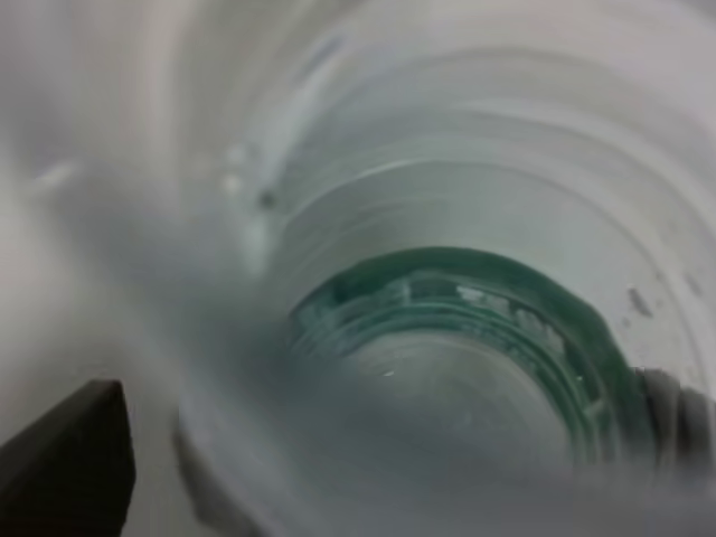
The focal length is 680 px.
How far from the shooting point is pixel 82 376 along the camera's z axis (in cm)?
17.3

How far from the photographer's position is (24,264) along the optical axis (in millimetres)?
187

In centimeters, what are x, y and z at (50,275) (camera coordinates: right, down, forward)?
(-8.4, 0.2, 18.6)

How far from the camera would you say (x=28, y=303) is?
0.18 meters

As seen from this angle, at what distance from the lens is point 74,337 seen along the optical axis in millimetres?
178

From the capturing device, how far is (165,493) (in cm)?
16.2

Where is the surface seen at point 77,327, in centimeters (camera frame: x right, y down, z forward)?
(-7.4, 1.5, 18.0)

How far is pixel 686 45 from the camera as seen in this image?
20.6cm

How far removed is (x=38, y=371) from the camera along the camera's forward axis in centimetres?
17.4

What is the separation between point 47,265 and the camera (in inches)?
7.38

